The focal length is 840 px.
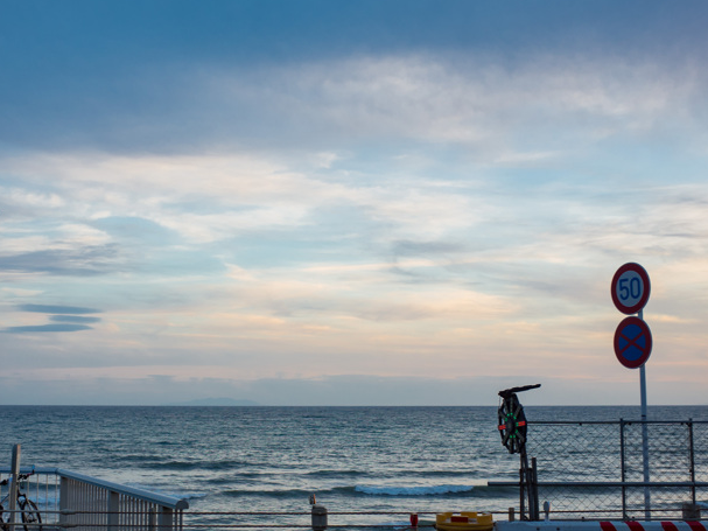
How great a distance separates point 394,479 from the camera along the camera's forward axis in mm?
41086

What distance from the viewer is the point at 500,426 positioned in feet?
30.1

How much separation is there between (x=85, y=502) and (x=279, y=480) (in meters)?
27.9

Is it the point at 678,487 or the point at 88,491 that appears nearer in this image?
the point at 678,487

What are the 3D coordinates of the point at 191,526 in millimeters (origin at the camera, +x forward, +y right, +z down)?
(10064, -1981, 3208)

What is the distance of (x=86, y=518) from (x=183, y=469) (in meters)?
34.1

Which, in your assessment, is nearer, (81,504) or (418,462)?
(81,504)

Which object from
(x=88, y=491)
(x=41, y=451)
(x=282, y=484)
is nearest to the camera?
(x=88, y=491)

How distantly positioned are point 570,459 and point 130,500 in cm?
3896

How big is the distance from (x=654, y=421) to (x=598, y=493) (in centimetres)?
2495

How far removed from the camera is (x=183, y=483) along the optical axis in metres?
37.8

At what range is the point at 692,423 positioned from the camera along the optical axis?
8637 mm

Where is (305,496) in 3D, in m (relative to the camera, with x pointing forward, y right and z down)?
(31.86, -1.88, 8.86)

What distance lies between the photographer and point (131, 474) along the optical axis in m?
42.1

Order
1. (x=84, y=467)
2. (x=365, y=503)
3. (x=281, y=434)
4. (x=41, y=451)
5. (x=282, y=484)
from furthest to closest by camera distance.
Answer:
(x=281, y=434) > (x=41, y=451) > (x=84, y=467) > (x=282, y=484) > (x=365, y=503)

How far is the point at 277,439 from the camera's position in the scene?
7016cm

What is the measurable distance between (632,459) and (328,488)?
46.3 ft

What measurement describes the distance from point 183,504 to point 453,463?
4147cm

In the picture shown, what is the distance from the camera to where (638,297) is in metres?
10.2

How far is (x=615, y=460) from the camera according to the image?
4607cm

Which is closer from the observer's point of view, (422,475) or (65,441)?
(422,475)

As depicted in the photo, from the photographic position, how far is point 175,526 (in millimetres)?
9597

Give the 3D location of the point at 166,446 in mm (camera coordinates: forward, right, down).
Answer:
(61485, -14016, 13574)
